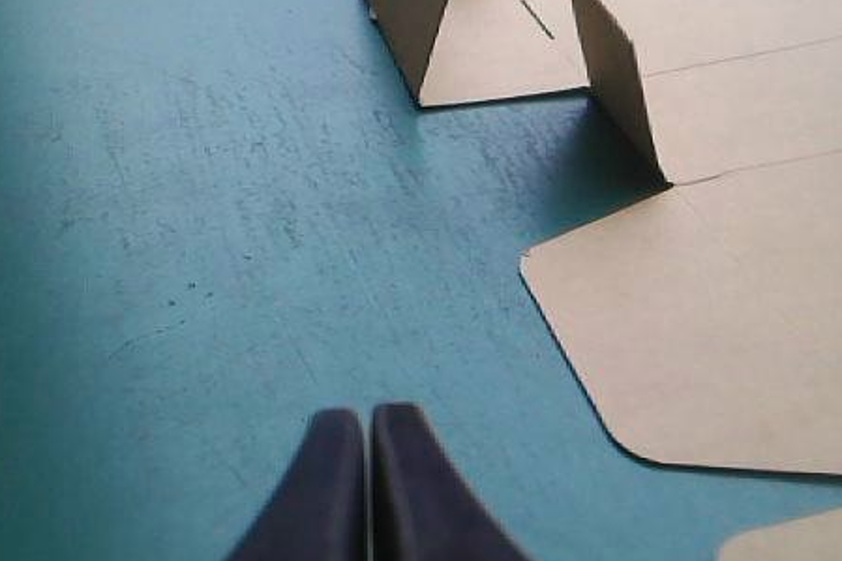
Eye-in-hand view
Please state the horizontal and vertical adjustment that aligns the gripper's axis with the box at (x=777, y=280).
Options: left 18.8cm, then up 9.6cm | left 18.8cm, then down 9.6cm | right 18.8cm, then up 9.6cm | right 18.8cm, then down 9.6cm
right 18.8cm, then down 9.6cm
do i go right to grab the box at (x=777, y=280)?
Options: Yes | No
Yes
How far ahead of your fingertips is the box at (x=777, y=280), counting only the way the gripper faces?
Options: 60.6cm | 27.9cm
27.9cm
